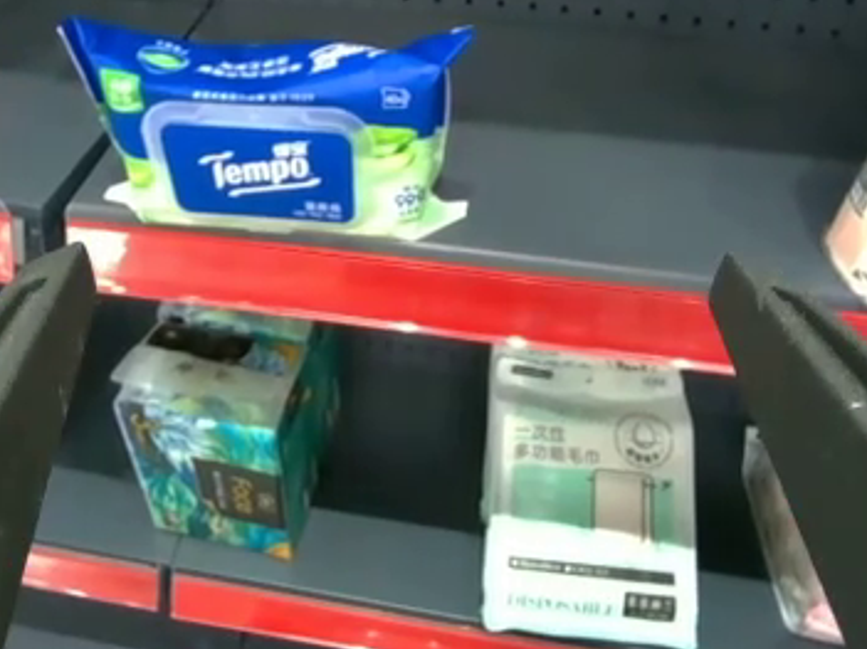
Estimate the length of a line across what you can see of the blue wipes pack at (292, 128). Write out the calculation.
Physical size ≈ 16.4 cm
Edges: (107, 124), (443, 133)
Apparent size = √((443 − 107)² + (133 − 124)²) = 336 px
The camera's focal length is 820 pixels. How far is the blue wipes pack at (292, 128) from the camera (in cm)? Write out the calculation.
Depth = focal length × physical size ÷ apparent size = 820 × 16.4 ÷ 336 = 40.0 cm
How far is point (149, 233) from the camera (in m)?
0.43
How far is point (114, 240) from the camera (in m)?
0.44
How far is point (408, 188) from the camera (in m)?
0.41
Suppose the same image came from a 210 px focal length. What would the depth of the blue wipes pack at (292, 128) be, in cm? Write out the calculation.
Depth = focal length × physical size ÷ apparent size = 210 × 16.4 ÷ 336 = 10.2 cm
